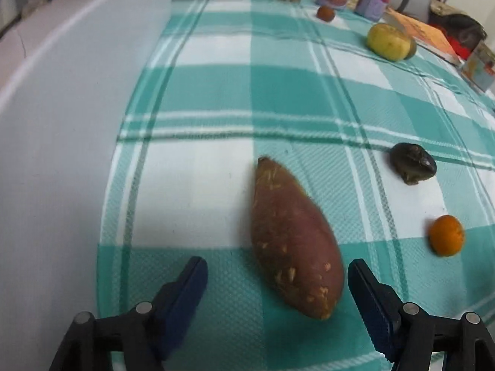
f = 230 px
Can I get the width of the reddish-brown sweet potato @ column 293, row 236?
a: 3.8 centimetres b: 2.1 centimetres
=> a
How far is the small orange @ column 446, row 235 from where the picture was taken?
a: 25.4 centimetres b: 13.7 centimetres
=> b
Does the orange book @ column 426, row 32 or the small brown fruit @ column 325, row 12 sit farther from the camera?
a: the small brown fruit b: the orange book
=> b
